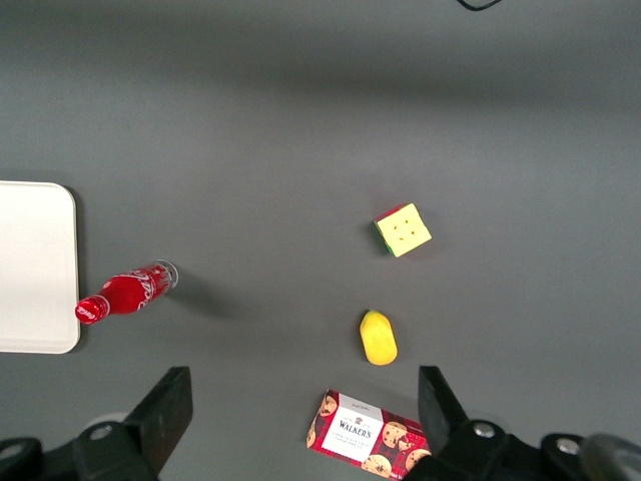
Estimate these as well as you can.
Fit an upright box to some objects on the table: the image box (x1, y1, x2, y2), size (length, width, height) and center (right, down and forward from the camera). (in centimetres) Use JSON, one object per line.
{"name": "red soda bottle", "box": [75, 260, 178, 325], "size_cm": [4.8, 4.7, 18.2], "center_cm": [-24.5, 6.2, 51.4]}

